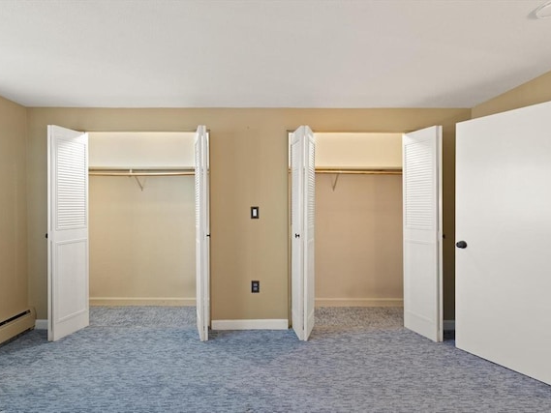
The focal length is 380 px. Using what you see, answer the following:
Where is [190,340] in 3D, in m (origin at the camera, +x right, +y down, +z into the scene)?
(-0.79, 1.25, 3.53)

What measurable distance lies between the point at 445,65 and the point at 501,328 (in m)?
2.09

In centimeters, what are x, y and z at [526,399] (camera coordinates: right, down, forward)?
(163, 126, 254)

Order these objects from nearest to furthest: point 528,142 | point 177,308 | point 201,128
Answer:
point 528,142 < point 201,128 < point 177,308

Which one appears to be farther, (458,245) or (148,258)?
(148,258)

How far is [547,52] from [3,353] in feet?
15.9

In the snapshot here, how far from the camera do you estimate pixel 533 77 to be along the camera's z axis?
3.21 metres

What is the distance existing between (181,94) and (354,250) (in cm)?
283

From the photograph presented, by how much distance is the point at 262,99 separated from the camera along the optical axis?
3.69 m

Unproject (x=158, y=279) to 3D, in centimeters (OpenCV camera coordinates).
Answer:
(-150, 93, 485)

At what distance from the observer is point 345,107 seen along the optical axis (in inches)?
159

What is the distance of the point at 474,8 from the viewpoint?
2044 millimetres

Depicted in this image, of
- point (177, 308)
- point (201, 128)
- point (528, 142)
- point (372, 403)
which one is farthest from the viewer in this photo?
point (177, 308)

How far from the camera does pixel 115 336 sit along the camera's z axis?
3653 millimetres

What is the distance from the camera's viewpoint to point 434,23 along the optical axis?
2.21m

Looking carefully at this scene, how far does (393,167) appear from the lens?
188 inches

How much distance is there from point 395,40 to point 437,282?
226 centimetres

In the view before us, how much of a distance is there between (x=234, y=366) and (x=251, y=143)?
2.16m

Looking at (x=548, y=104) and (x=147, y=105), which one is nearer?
(x=548, y=104)

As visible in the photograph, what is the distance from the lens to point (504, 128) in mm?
3069

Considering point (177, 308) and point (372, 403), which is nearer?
point (372, 403)

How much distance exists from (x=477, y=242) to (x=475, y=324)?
69 centimetres

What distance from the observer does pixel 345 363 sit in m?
3.06
